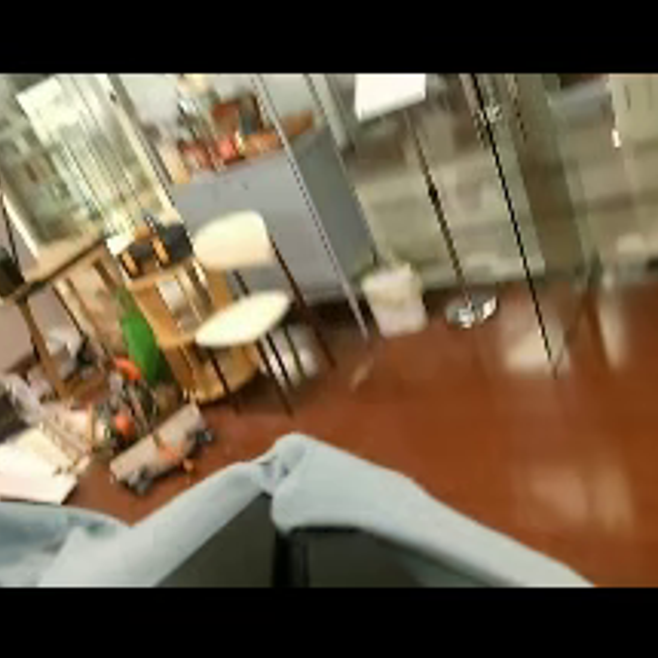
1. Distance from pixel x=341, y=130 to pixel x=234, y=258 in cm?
That's roughly 88 centimeters.
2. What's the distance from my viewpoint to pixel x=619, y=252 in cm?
342 centimeters from the camera.
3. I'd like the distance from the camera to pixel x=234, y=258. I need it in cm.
The depth is 353 centimeters.
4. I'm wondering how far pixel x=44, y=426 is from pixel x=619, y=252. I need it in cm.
Estimated: 315 centimeters.
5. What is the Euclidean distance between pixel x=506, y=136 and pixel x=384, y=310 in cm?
That's roughly 106 centimeters.
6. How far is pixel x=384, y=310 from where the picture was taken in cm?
About 377 centimeters from the camera.
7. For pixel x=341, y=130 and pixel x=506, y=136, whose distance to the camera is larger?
The farther one is pixel x=341, y=130.
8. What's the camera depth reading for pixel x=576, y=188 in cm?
The camera is 336 centimeters from pixel x=576, y=188.
